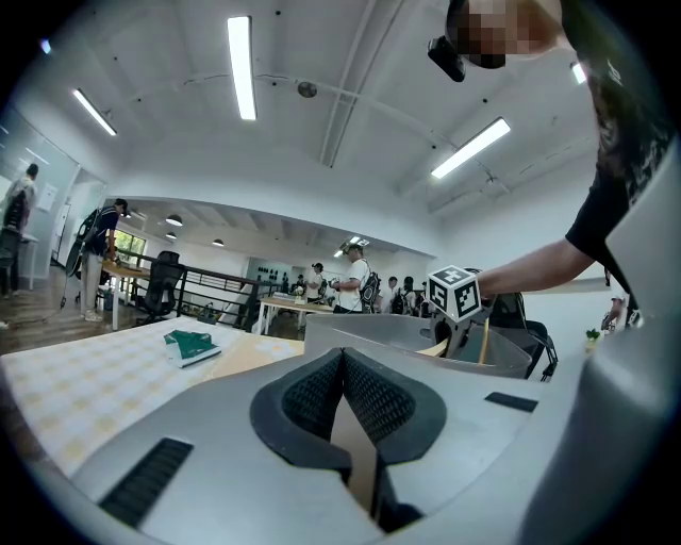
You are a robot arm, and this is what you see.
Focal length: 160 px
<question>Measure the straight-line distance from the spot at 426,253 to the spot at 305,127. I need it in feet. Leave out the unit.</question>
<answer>12</answer>
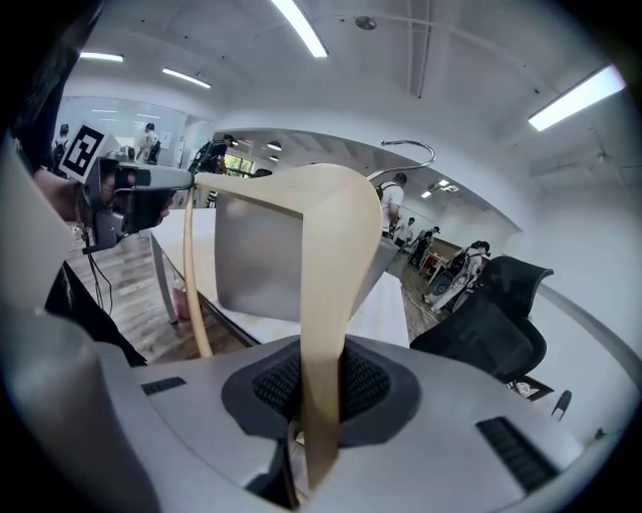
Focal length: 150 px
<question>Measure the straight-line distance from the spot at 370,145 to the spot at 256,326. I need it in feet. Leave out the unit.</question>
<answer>11</answer>
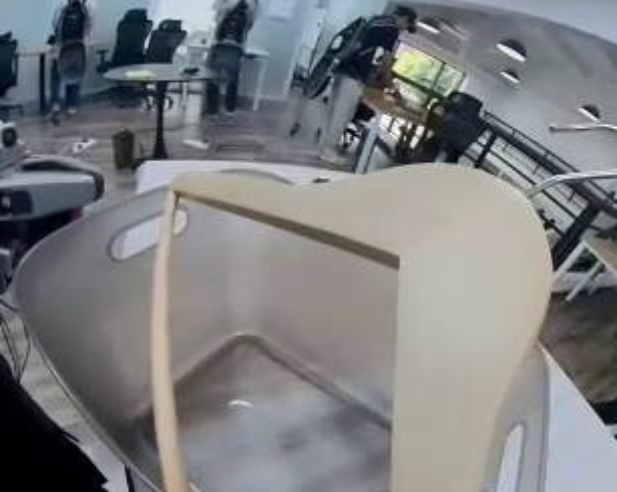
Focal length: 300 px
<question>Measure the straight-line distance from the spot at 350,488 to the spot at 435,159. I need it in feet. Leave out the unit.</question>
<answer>9</answer>
